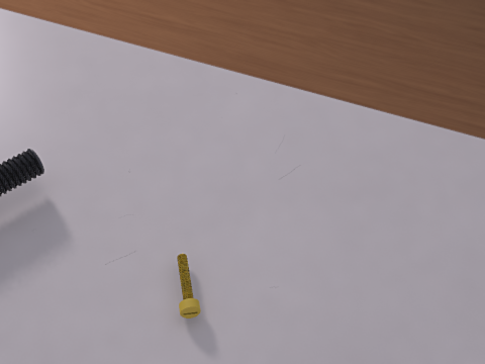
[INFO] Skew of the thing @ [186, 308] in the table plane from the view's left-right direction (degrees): 78
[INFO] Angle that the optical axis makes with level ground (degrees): 46
